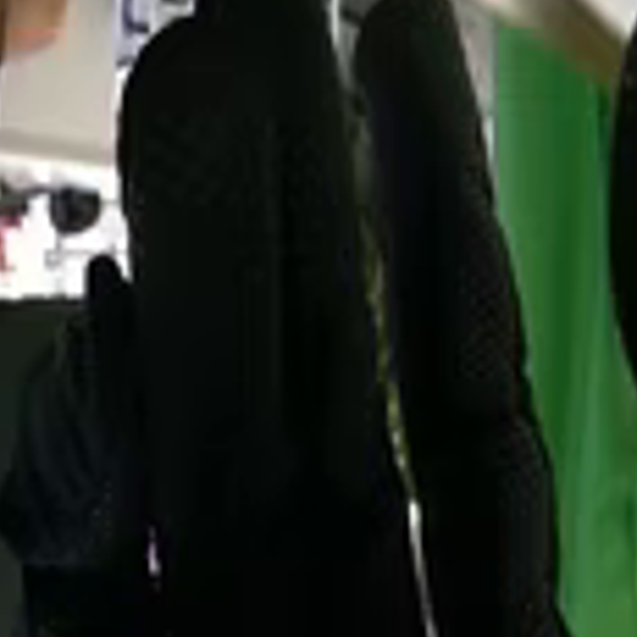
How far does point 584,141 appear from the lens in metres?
1.36

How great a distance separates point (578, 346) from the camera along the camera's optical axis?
1364 mm

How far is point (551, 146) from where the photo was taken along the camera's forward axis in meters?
1.40

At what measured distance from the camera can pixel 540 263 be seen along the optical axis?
141.1 cm

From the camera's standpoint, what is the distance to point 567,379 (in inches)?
54.19

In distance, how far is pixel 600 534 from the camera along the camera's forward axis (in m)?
1.33

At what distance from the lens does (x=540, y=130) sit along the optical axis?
1416 mm

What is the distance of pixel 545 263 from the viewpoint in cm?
140.6

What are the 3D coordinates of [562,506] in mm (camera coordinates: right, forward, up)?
(546, 1380, -238)

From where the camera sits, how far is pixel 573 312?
1.37 meters
